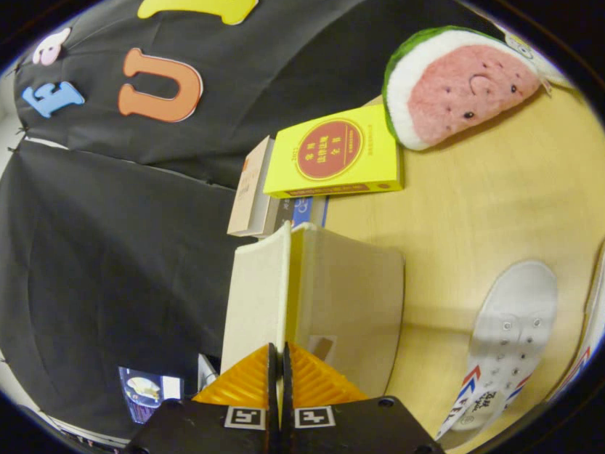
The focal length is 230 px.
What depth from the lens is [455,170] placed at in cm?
25.4

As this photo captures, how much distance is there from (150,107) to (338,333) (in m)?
0.837

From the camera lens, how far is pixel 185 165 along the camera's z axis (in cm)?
83.1

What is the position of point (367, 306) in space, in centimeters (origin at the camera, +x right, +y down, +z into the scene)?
(6.3, 8.6, 20.6)

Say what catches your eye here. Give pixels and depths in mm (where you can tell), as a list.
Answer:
- watermelon cushion [460,83]
- wooden table [504,192]
- yellow book [336,160]: 369 mm
- storage box [351,301]: 192 mm

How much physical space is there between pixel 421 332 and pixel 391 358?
2.04 inches

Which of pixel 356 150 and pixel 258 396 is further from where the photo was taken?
pixel 356 150

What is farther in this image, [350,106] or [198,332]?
[198,332]

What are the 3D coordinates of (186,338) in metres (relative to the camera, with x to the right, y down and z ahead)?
(-0.552, 0.607, 0.899)

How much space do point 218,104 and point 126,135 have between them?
1.407 ft

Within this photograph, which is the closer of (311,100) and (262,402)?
(262,402)

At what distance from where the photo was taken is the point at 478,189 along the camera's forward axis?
8.64 inches

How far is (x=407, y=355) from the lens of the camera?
0.223 metres

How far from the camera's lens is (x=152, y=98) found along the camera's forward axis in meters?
0.502

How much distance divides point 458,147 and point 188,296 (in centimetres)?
109.0

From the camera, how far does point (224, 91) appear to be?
52.0 cm

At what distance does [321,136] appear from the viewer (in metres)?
0.406

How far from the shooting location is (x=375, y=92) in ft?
1.595
